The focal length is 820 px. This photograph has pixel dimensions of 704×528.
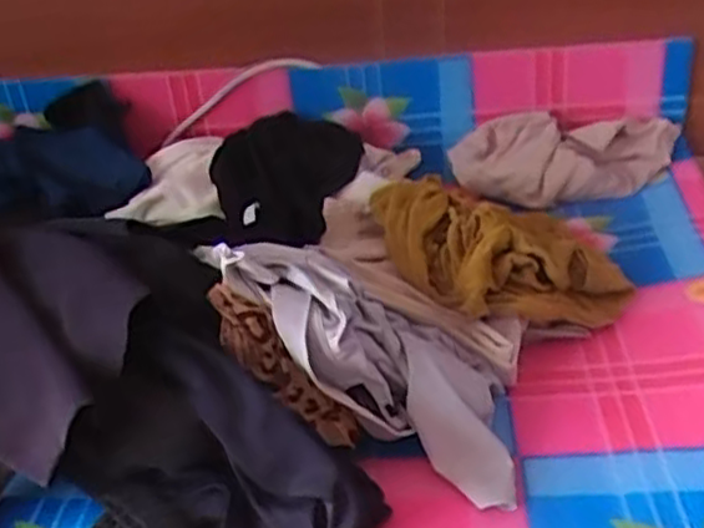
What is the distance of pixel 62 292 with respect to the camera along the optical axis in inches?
25.85

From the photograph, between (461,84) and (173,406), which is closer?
(173,406)

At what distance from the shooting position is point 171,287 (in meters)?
0.659

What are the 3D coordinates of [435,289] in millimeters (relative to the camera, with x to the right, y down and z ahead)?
(81, 25, 800)

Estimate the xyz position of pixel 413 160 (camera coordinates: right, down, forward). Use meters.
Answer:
(0.081, -0.139, 1.095)

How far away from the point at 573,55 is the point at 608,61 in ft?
0.157

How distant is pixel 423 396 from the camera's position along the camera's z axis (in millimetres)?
698

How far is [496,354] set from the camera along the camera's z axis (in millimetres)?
761

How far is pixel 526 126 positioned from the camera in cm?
104.1

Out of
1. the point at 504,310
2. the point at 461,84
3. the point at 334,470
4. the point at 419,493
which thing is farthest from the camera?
the point at 461,84

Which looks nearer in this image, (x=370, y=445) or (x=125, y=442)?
(x=125, y=442)

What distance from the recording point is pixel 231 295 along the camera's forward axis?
0.672m

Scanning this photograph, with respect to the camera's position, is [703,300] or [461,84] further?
[461,84]

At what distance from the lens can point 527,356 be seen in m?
0.799

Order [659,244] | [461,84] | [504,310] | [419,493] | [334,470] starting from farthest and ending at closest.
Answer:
[461,84] > [659,244] > [504,310] > [419,493] > [334,470]

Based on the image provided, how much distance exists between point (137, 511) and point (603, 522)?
14.54 inches

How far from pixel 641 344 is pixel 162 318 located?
18.37 inches

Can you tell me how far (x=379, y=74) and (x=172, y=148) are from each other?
27.5 centimetres

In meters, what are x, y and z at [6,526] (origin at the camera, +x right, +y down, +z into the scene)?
(-0.292, 0.222, 0.699)

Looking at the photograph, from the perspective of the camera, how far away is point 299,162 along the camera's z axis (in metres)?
1.146

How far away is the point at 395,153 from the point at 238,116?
260 mm

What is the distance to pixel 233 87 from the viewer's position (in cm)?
110.9

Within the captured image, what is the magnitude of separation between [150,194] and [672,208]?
62.9cm
